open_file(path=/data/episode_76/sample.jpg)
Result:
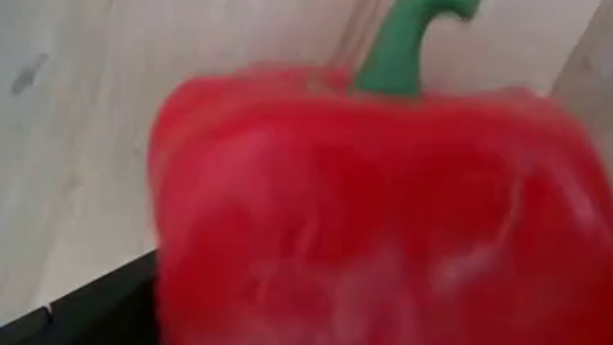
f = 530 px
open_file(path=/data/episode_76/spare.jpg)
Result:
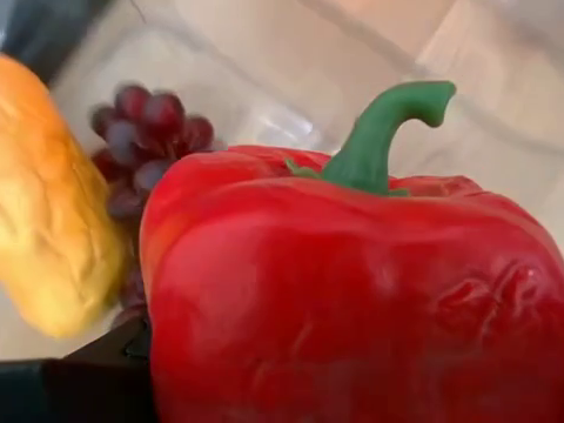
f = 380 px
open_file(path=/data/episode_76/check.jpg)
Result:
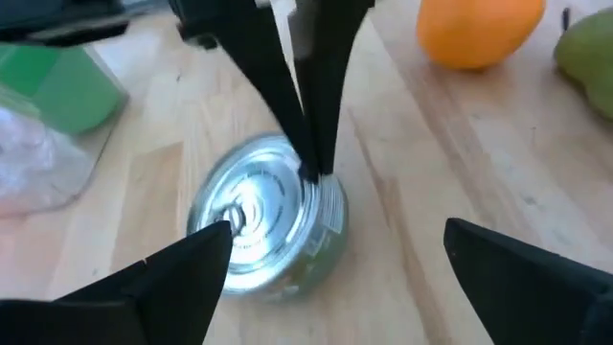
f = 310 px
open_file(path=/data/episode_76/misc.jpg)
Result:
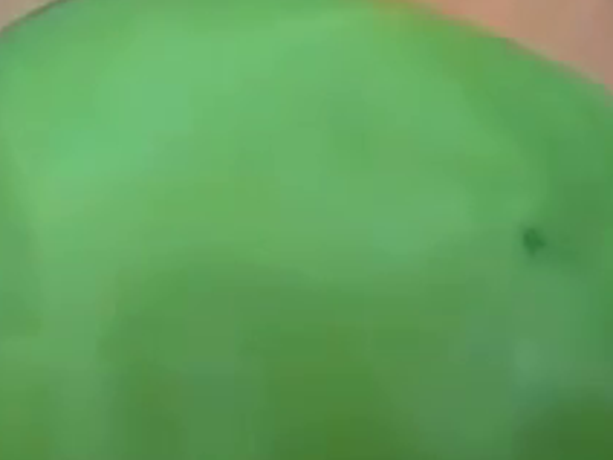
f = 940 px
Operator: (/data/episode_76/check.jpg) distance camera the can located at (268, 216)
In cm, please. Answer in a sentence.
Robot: The depth of the can located at (268, 216) is 14.5 cm.
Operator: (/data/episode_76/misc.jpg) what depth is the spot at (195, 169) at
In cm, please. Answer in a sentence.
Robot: Looking through the camera, the spot at (195, 169) is about 7.0 cm away.
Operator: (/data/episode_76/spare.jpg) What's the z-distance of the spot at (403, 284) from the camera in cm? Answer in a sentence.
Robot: The z-distance from the camera to the spot at (403, 284) is 5.5 cm.
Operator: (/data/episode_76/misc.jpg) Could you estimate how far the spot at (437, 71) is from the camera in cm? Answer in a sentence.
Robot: The spot at (437, 71) is at a depth of 7.8 cm.
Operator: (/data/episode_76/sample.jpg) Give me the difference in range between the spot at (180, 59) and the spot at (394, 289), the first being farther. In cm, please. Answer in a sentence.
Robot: The depth of the spot at (180, 59) exceeds that of the spot at (394, 289) by 5.0 cm.
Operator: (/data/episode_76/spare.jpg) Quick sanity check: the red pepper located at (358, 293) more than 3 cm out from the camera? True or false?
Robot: true
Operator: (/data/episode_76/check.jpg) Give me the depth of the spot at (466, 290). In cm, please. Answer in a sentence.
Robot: The distance from the camera to the spot at (466, 290) comes out to 9.5 cm.
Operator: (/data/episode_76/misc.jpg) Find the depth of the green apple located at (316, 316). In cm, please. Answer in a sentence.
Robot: The depth of the green apple located at (316, 316) is 6.7 cm.
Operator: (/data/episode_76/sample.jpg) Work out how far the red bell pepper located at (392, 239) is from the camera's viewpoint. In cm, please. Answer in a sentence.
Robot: The image puts the red bell pepper located at (392, 239) at a depth of 7.0 cm.
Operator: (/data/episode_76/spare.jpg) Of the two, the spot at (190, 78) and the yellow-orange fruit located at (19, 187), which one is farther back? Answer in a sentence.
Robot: Ranking the spot at (190, 78) and the yellow-orange fruit located at (19, 187) by depth, the farther comes out as the spot at (190, 78).
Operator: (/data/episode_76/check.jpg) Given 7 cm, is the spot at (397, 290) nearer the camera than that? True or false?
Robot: false
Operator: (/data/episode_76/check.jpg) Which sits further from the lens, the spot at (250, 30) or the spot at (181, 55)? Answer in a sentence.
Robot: As for the spot at (181, 55) and the spot at (250, 30), the farther away is the spot at (181, 55).
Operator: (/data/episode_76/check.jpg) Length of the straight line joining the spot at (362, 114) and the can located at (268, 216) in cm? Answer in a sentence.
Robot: The can located at (268, 216) lies at a distance from the spot at (362, 114) of about 12.0 cm.
